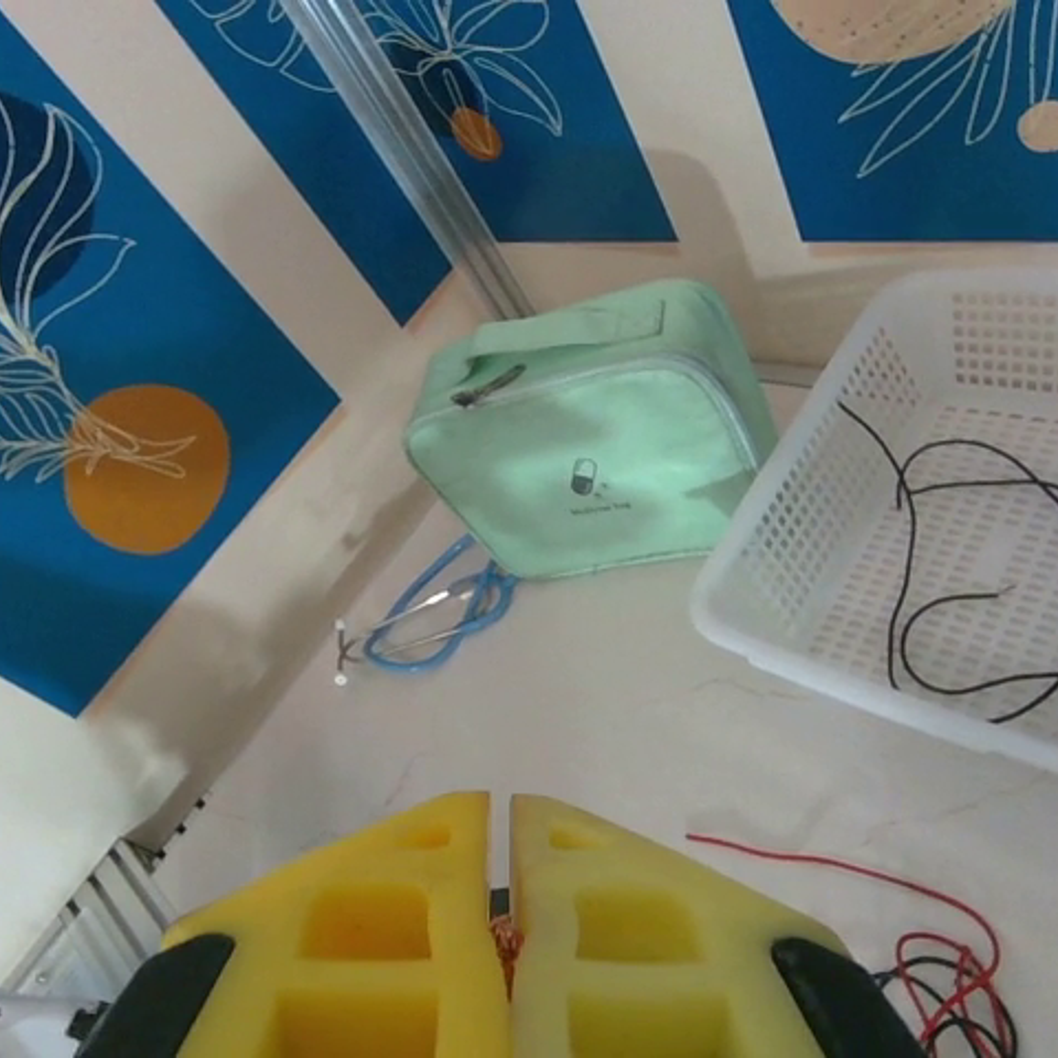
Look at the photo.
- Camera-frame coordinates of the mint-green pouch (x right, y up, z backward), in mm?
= (76, 68, -631)
